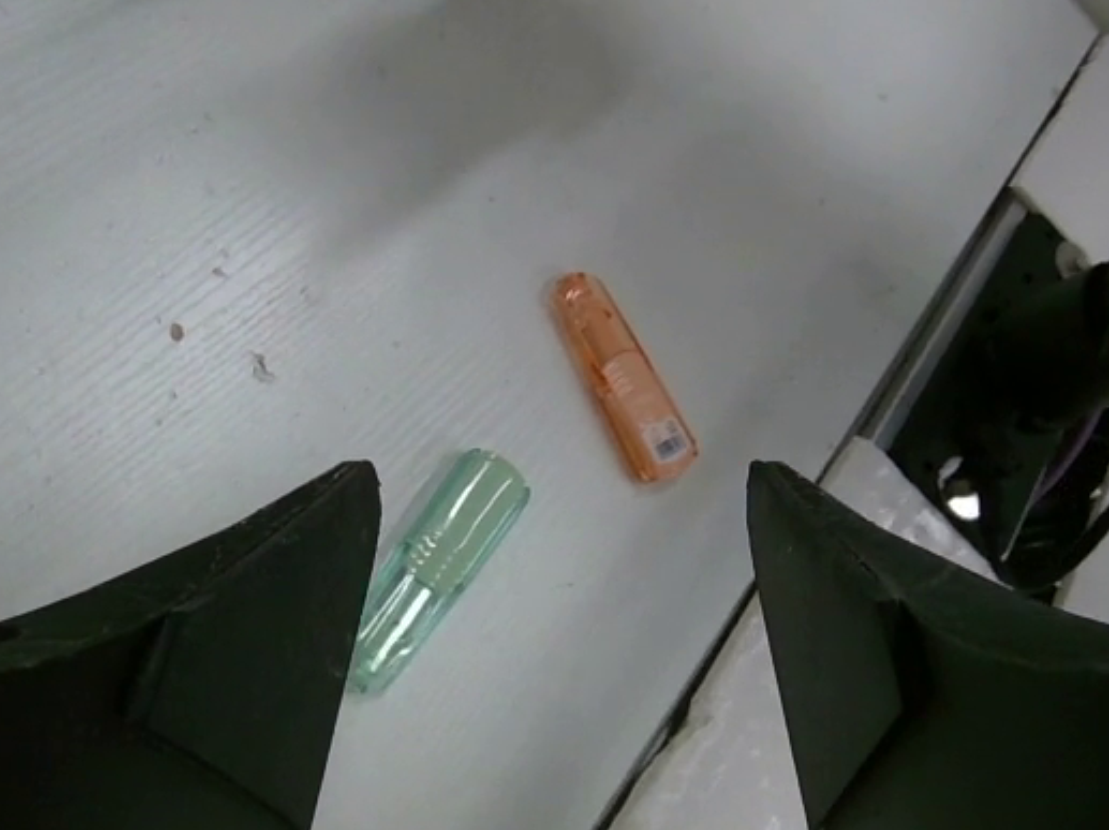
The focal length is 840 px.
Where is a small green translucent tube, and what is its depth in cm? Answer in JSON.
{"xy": [481, 498], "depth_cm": 27.6}
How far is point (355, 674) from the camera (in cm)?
24.9
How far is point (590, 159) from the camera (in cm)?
35.2
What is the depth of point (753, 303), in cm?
36.6
